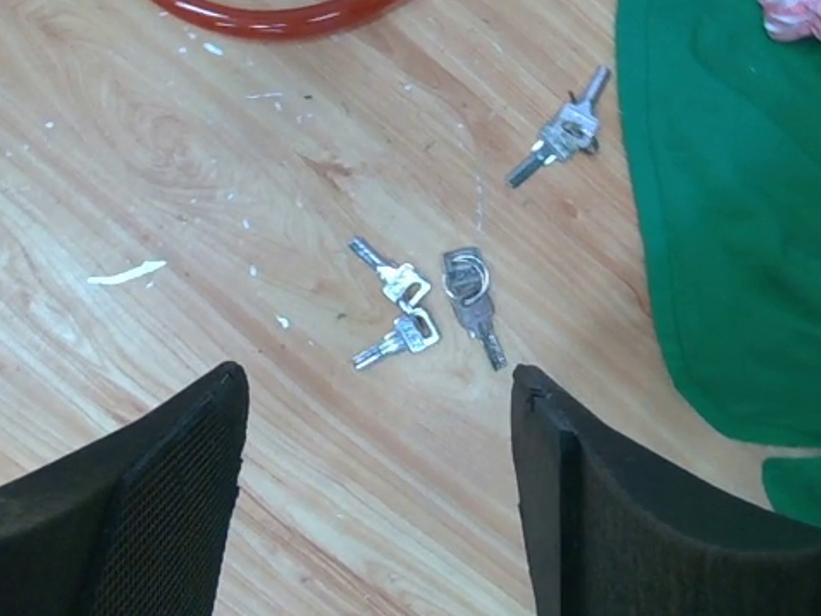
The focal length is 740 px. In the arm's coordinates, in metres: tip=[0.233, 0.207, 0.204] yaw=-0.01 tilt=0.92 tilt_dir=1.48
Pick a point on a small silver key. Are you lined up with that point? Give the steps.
Small silver key: at (413, 338)
Where the gripper would land if lowered straight down: (355, 350)
Offset right in the image: about 0.026 m
Offset up in the image: about 0.005 m
Image right, in the arm's axes = (cos(yaw), sin(yaw)) = (cos(-0.01), sin(-0.01)) = (1.000, -0.010)
Image up, in the arm's axes = (-sin(yaw), cos(yaw)) = (0.010, 1.000)
Move = offset right * image right + offset up * image up = 0.026 * (1.000, -0.010) + 0.005 * (0.010, 1.000) = (0.026, 0.005) m
Goal = tip + move = (0.233, 0.207) + (0.026, 0.005) = (0.259, 0.212) m
Length of the move = sqrt(0.026^2 + 0.005^2) = 0.026 m
Lined up (within 0.02 m)? 0.026 >= 0.02, so no
